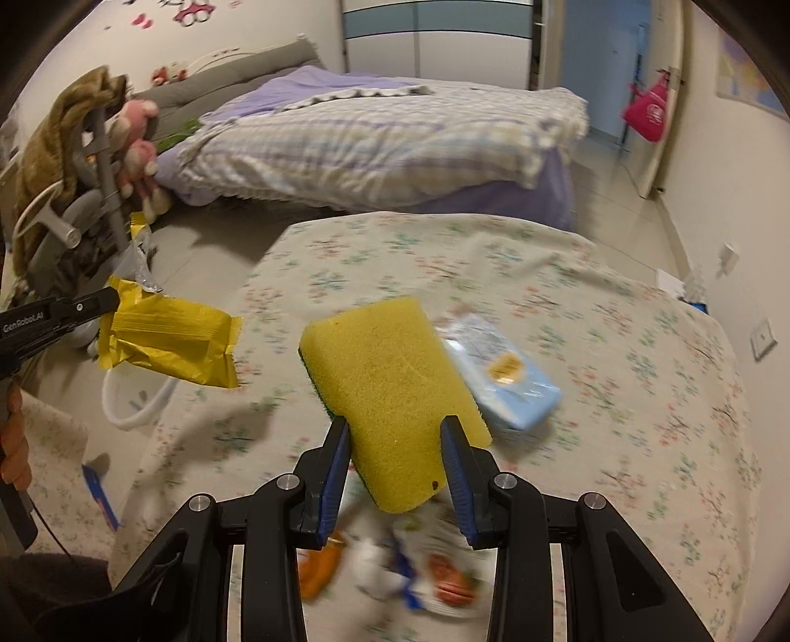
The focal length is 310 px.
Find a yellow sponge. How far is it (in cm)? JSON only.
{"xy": [390, 395], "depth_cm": 12.1}
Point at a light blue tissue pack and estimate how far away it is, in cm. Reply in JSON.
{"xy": [503, 375], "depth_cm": 21.8}
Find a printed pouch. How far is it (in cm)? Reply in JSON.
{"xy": [444, 582], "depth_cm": 13.6}
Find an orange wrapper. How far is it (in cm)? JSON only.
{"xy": [322, 569], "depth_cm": 16.1}
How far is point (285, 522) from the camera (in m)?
0.061
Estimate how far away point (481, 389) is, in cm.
21.5
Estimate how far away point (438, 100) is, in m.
0.590
